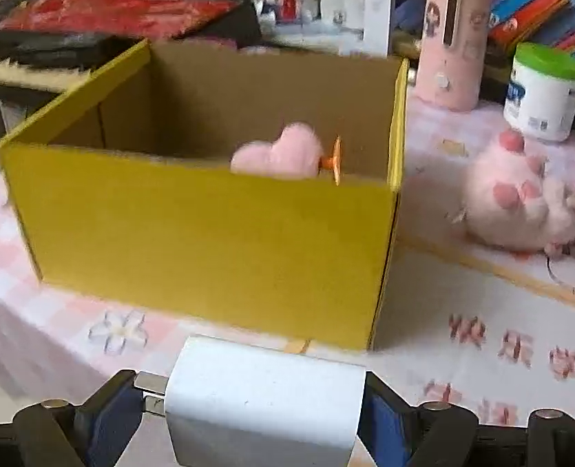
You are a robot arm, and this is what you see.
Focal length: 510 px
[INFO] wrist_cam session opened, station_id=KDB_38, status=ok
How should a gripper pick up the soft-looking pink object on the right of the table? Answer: Gently, with a light squeeze
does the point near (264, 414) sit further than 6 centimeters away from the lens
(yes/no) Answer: yes
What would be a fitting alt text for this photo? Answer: A yellow open-topped box stands on a flower-patterned surface with pink objects in and around it.
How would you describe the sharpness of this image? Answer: The image looks somewhat soft, with smeared fine detail and fringing around the edges.
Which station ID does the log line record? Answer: The log line records the station ID KDB_38.
